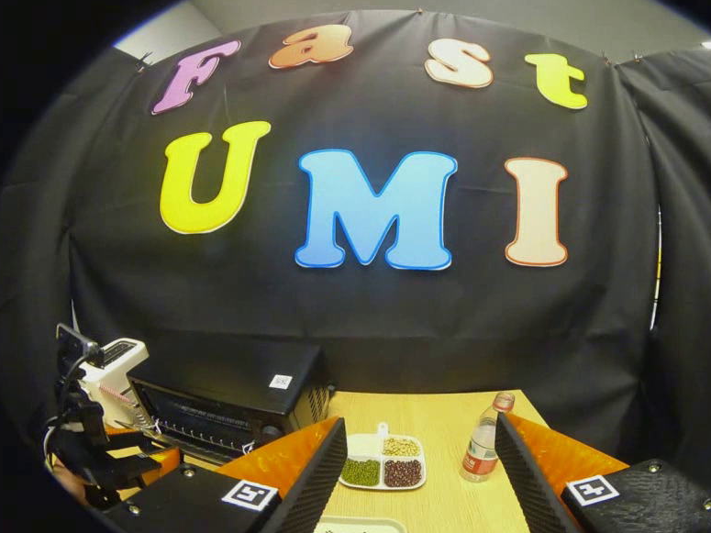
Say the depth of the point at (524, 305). About 54.7 cm.
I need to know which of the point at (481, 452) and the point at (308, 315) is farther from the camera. That would be the point at (308, 315).
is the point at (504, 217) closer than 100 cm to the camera yep
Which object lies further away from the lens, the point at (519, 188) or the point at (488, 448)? The point at (519, 188) is the farther one.
